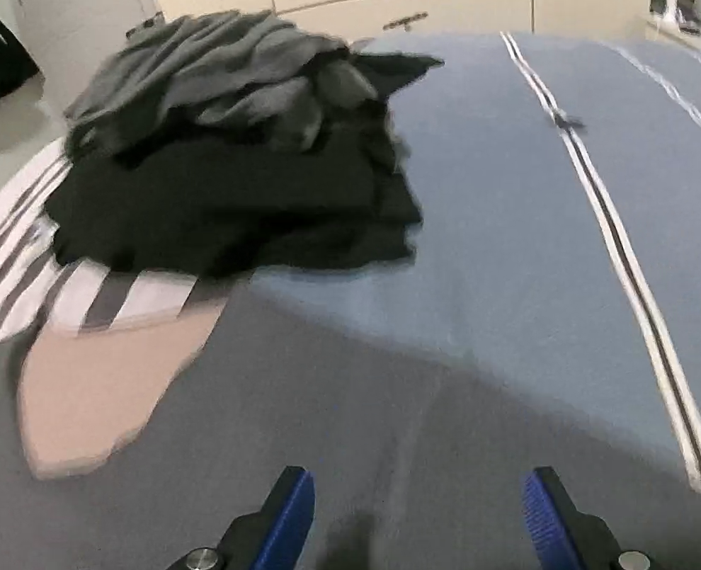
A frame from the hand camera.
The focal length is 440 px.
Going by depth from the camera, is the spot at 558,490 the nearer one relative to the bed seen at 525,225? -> yes
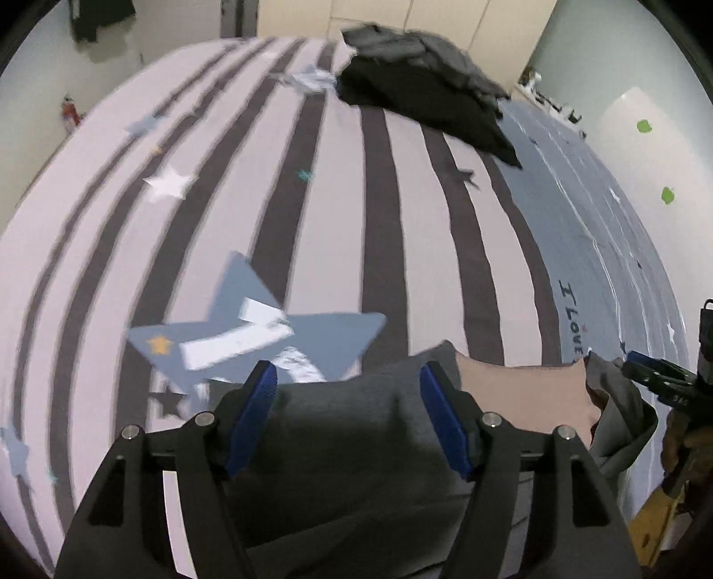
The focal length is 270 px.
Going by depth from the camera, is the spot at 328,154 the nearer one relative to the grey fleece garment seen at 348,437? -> no
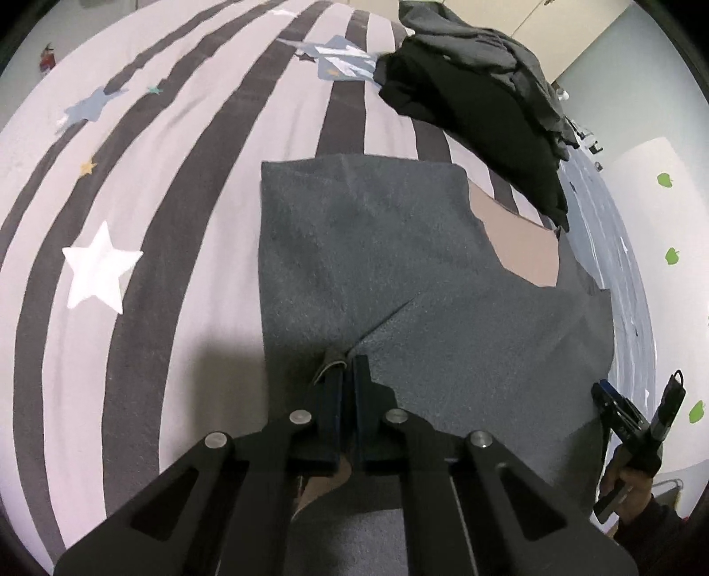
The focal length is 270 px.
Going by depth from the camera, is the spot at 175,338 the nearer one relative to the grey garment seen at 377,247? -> yes
